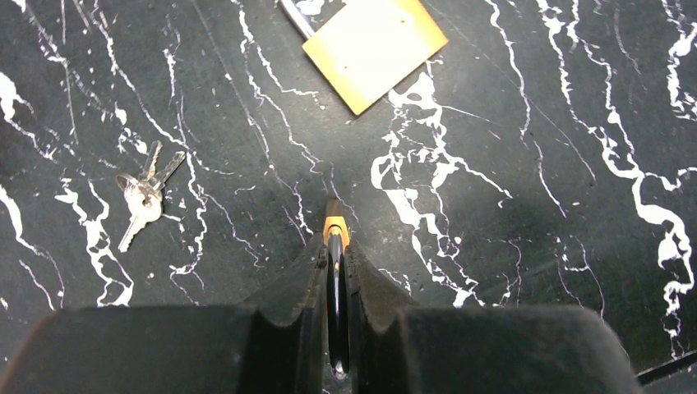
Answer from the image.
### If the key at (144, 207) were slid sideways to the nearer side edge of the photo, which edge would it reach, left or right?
left

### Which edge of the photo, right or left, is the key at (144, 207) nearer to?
left

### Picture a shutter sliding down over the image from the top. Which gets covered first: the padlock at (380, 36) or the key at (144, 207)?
the padlock

